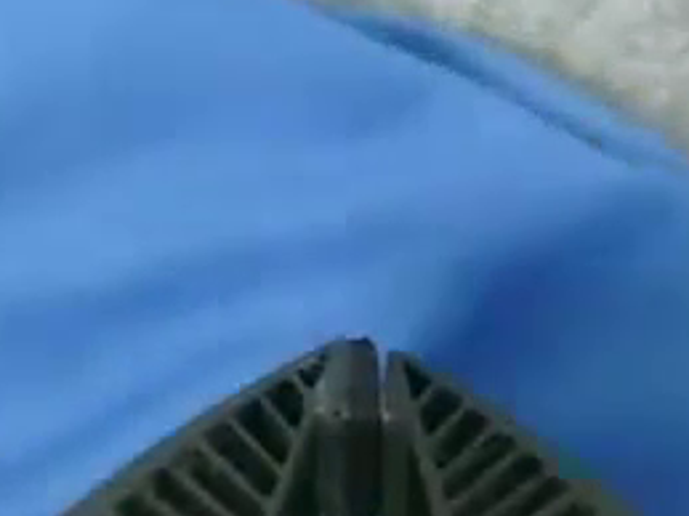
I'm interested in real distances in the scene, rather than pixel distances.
direct distance the spot at (9,105)–the spot at (219,458)	9 cm
depth reading for the spot at (333,434)	12 cm
deeper object, the spot at (573,131) vs the spot at (219,458)	the spot at (573,131)
measured depth of the spot at (195,57)	17 cm
sensor-to-spot at (9,105) distance	18 cm
straight-line distance the spot at (70,22) to the spot at (272,11)	3 cm
the spot at (70,22) range from camera	18 cm
